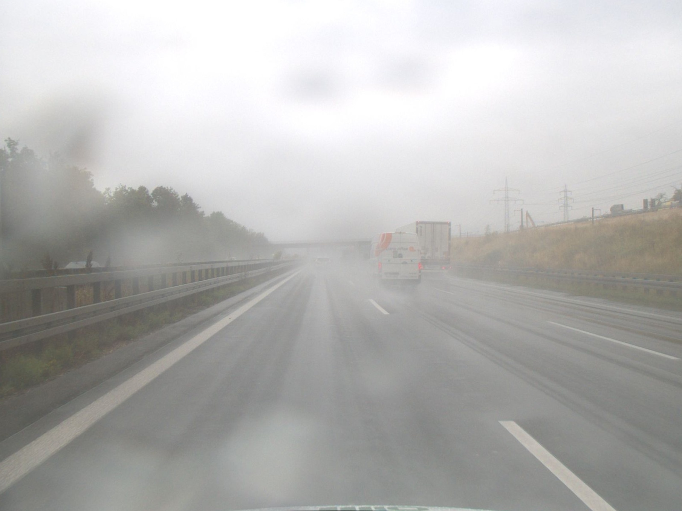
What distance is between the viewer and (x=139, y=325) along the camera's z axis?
13118mm

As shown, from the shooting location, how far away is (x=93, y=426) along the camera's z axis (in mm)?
6085

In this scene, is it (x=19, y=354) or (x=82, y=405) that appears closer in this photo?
(x=82, y=405)

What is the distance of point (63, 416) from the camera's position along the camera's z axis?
6.24 metres

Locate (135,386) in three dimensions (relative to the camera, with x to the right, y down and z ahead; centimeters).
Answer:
(-239, 145, 802)

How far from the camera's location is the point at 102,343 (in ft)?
35.5

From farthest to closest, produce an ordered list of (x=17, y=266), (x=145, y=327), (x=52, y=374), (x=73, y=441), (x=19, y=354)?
(x=145, y=327) > (x=17, y=266) > (x=19, y=354) > (x=52, y=374) > (x=73, y=441)

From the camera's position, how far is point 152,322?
14228mm

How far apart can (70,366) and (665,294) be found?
22220mm

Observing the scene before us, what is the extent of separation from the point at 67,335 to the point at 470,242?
136ft

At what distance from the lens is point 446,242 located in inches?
1990

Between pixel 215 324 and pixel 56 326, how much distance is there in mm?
5265

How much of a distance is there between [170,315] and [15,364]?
7.75 m

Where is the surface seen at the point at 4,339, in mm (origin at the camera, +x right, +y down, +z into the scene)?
(-3965, 947, 8101)

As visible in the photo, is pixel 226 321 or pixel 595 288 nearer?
pixel 226 321

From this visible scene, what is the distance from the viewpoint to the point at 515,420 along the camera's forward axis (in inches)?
247

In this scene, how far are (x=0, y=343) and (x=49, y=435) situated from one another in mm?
2654

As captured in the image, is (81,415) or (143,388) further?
(143,388)

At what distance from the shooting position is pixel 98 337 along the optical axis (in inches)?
439

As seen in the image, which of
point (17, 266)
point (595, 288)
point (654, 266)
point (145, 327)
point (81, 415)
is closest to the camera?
point (81, 415)

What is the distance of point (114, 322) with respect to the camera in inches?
481

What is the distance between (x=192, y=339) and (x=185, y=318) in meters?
4.66

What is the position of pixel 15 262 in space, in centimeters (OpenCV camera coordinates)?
(-517, 11, 1093)
